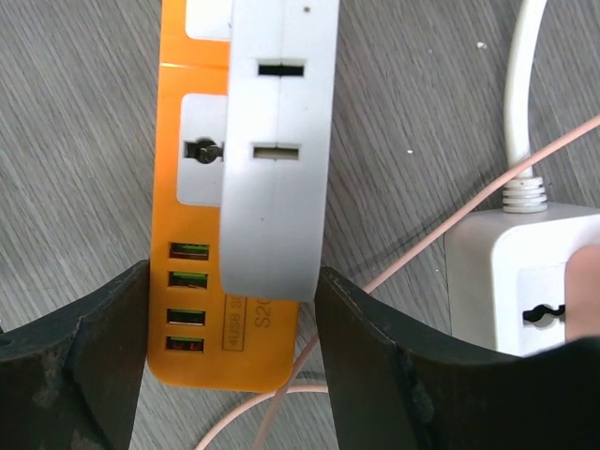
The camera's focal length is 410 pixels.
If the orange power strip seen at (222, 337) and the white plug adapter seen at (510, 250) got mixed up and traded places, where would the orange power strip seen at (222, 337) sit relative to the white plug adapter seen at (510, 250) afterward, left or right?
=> right
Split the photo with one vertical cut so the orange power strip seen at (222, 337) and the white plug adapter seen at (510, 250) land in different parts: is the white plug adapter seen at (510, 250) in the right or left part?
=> right
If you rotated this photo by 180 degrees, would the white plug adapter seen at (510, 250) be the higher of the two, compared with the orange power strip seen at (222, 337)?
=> no
